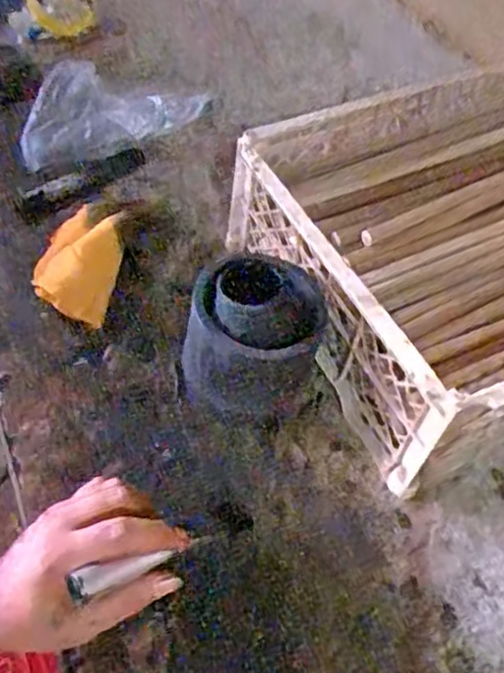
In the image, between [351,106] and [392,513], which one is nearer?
[392,513]

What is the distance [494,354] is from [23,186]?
50.7 cm

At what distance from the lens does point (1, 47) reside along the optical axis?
0.931 meters

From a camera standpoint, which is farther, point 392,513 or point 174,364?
point 174,364

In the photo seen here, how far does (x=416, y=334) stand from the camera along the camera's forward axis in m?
0.550

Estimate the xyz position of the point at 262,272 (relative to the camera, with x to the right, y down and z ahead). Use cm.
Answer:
(0.8, -4.9, 50.9)

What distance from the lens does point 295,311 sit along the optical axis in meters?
0.537

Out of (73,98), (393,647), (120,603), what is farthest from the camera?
(73,98)

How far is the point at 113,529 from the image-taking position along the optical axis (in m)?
0.411

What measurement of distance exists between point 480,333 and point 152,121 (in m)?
0.408

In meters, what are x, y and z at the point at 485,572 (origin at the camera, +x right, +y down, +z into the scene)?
(0.170, 0.171, 0.511)

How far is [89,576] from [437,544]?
0.263 metres

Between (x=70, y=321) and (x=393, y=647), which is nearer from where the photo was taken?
(x=393, y=647)

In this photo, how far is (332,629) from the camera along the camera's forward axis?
18.93 inches

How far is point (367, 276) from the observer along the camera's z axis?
22.36 inches

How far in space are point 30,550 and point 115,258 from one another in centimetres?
27.9

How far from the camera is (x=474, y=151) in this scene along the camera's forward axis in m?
0.657

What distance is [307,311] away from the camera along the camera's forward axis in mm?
537

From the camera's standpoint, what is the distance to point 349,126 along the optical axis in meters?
0.619

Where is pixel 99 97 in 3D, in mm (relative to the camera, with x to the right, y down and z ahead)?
(-166, -261, 709)

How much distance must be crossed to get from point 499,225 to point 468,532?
278mm

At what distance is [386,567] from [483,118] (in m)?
0.445

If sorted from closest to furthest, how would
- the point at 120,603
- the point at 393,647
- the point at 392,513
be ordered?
the point at 120,603
the point at 393,647
the point at 392,513
